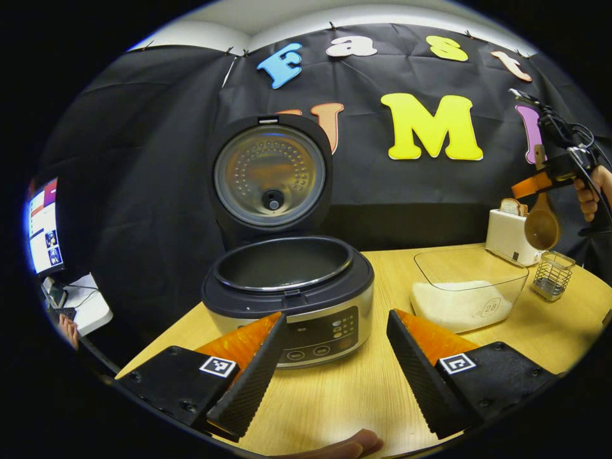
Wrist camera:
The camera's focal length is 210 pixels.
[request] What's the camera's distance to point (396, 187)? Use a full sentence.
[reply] Relative to the camera, point (396, 187) sits at a depth of 56.3 cm.
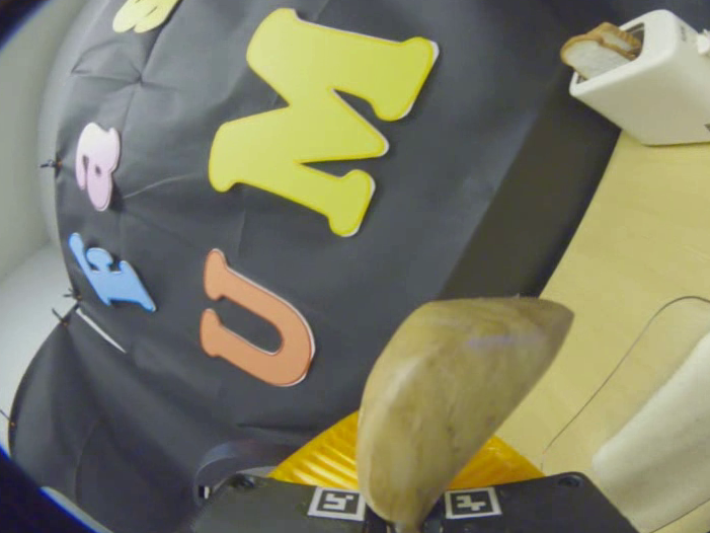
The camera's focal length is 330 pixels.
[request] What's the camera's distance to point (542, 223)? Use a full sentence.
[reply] Relative to the camera, point (542, 223) sits at a depth of 47.6 cm.
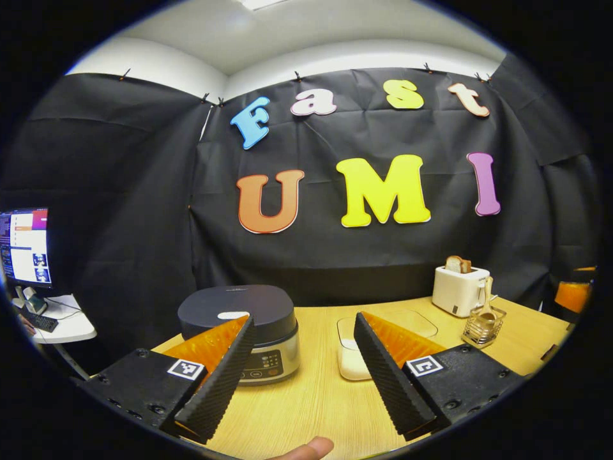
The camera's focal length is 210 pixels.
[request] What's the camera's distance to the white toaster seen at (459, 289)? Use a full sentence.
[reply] Relative to the camera, the white toaster seen at (459, 289) sits at a depth of 44.1 cm.
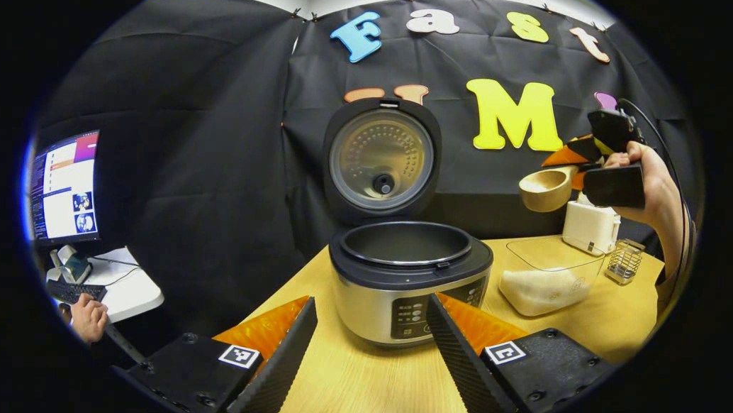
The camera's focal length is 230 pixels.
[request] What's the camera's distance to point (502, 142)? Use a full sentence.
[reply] Relative to the camera, point (502, 142) sits at a depth of 59.1 cm.
